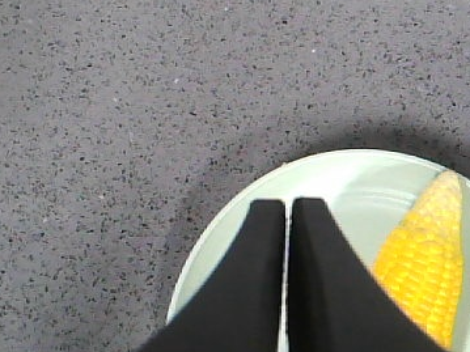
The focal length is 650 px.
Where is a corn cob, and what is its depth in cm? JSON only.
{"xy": [418, 267], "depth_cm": 29.2}
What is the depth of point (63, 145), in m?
0.394
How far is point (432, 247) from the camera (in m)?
0.292
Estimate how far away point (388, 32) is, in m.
0.370
